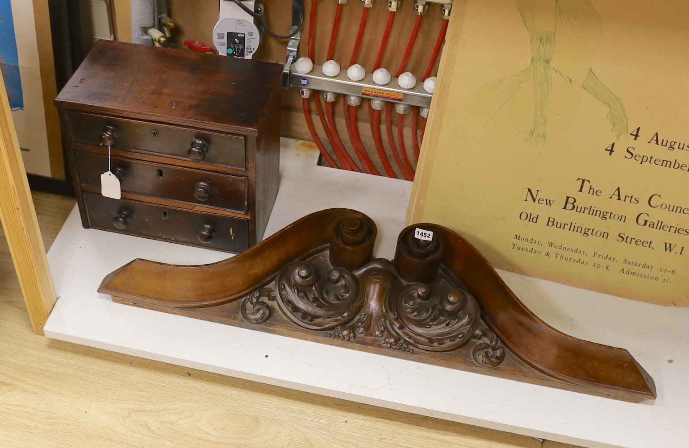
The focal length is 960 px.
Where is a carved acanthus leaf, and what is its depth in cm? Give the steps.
Pixel: (317, 295)
Edges: (275, 285), (360, 306)
Size in the image = √((360 − 275)² + (306 − 285)²) = 88 px
Actual size ≈ 15.3 cm
Depth = focal length × actual size ÷ size in the image = 960 × 15.3 ÷ 88 = 166.9 cm
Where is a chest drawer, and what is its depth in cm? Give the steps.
Pixel: (158, 139)
Edges: (69, 124), (245, 155)
Size in the image = √((245 − 69)² + (155 − 124)²) = 179 px
Actual size ≈ 30.7 cm
Depth = focal length × actual size ÷ size in the image = 960 × 30.7 ÷ 179 = 164.6 cm
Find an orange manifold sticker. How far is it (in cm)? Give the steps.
Pixel: (382, 93)
Edges: (361, 90), (403, 97)
Size in the image = √((403 − 361)² + (97 − 90)²) = 43 px
Actual size ≈ 8.3 cm
Depth = focal length × actual size ÷ size in the image = 960 × 8.3 ÷ 43 = 185.3 cm
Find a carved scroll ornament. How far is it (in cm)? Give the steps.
Pixel: (384, 303)
Edges: (111, 275), (652, 382)
Size in the image = √((652 − 111)² + (382 − 275)²) = 551 px
Actual size ≈ 96.1 cm
Depth = focal length × actual size ÷ size in the image = 960 × 96.1 ÷ 551 = 167.4 cm
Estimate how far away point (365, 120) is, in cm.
196.3
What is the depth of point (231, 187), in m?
1.694
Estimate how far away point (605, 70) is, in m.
1.580
